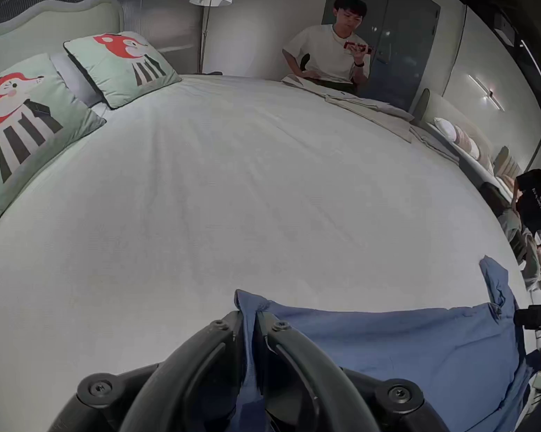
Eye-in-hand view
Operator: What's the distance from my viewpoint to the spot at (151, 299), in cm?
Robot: roughly 13.7 cm
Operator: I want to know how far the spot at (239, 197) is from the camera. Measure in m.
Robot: roughly 0.234 m
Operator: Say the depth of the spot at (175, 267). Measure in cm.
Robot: roughly 16.1 cm
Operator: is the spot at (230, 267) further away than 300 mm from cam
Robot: no
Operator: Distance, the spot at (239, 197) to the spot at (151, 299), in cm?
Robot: roughly 14.8 cm
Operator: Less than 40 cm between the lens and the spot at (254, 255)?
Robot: yes
